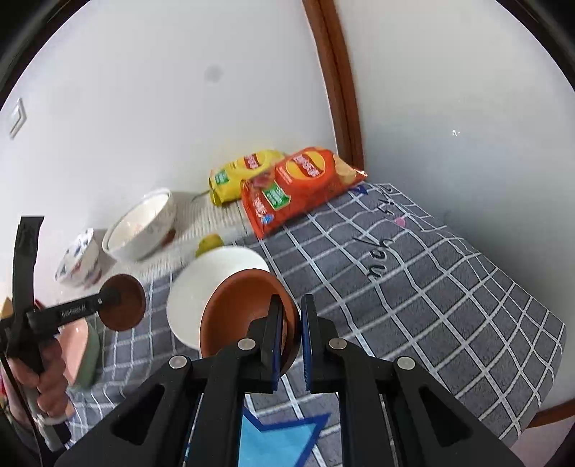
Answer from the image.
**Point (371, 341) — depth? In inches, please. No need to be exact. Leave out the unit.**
8

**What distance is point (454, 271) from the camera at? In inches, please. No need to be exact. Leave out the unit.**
8

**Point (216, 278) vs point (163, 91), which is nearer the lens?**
point (216, 278)

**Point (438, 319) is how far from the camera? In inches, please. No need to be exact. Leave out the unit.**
7

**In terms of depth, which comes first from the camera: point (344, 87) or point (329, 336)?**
point (329, 336)

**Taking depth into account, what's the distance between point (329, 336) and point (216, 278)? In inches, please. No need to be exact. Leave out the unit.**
8

